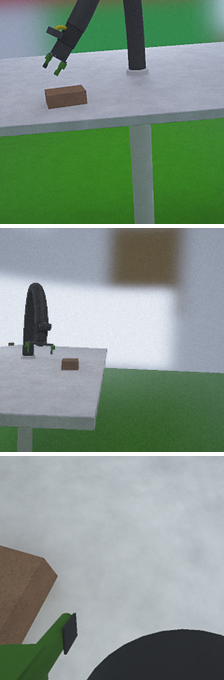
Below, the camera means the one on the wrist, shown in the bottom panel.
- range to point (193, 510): 23.9 cm
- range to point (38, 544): 22.8 cm
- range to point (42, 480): 27.0 cm
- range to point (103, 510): 24.5 cm
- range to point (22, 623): 17.7 cm
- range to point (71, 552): 22.2 cm
